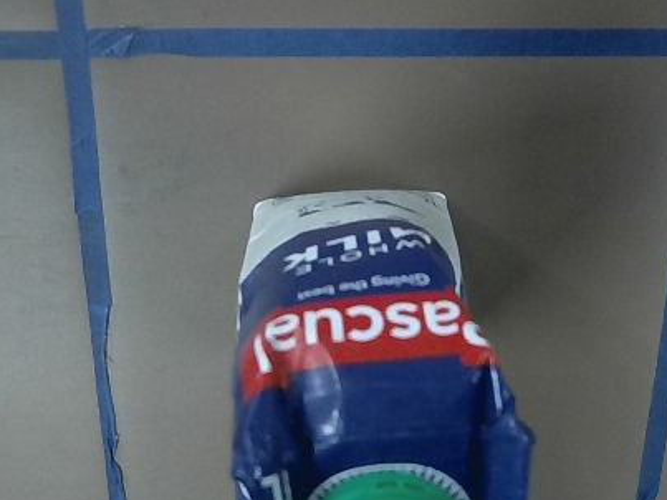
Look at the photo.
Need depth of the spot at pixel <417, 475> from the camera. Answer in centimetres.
Approximately 13.2 cm.

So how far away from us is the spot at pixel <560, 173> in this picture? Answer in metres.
Approximately 0.297 m.

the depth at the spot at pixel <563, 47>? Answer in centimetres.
Roughly 28.3 cm.

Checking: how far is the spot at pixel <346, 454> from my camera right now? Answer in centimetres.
Maybe 13.4 cm.

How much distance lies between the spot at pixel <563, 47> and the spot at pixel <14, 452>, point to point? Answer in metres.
Approximately 0.283 m.

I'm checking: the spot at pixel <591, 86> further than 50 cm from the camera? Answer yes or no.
no

